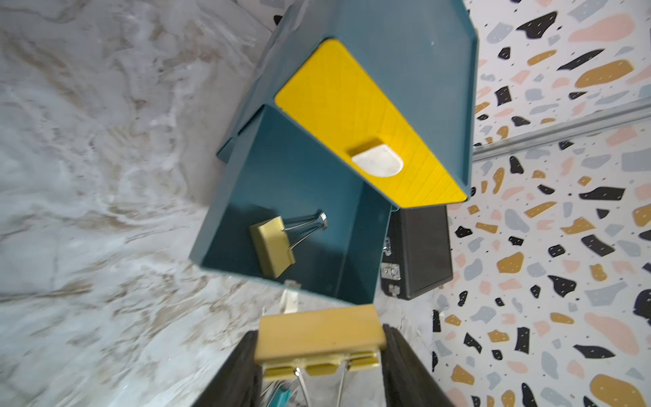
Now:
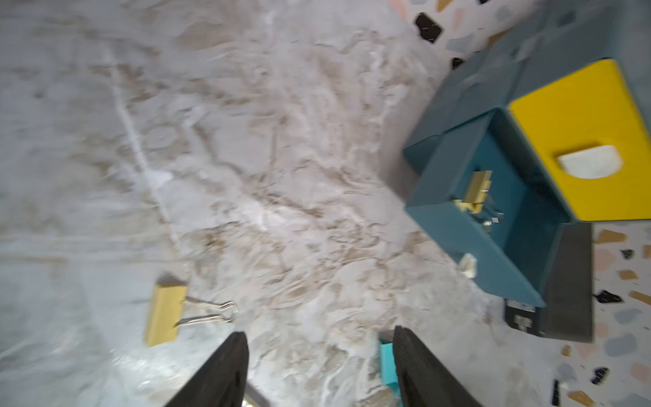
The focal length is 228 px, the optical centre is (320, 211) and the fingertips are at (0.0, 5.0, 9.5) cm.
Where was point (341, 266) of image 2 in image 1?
[148, 339]
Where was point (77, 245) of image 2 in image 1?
out of view
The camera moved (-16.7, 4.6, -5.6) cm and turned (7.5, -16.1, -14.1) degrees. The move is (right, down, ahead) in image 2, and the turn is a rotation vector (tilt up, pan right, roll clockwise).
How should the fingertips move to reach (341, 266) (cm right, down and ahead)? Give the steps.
Same point in image 1: (148, 339)
Lens distortion: small
Corrected for the turn = (148, 339) rotated by (-7.5, 16.1, 14.1) degrees = (200, 320)
Disparity in x = 200 - 341 = -141 px
Pixels from centre = 200 - 320 = -120 px
Depth = (focal length * move right - pixels from centre * move ahead) / disparity = (228 * (-16.7) - (-120) * (-5.6)) / (-141) = (-3807.6 - 672) / (-141) = -4479.6 / (-141) = 31.8 cm
Right of the camera: about 2.8 cm
Down from the camera: about 7.2 cm
From the fingertips = (right, down, depth) - fingertips = (2.8, 7.2, 31.8) - (0.0, 5.0, 9.5) = (2.8, 2.2, 22.3) cm
Would the fingertips close on that exact spot? no
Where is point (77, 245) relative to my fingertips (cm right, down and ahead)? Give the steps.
Same point in image 1: out of view, so can't triangulate
Estimated depth: about 20.9 cm
Right of the camera: about -22.3 cm
Down from the camera: about 2.9 cm
From the fingertips = (right, down, depth) - fingertips = (-22.3, 2.9, 20.9) - (0.0, 5.0, 9.5) = (-22.3, -2.1, 11.4) cm
Would the fingertips close on that exact spot? no
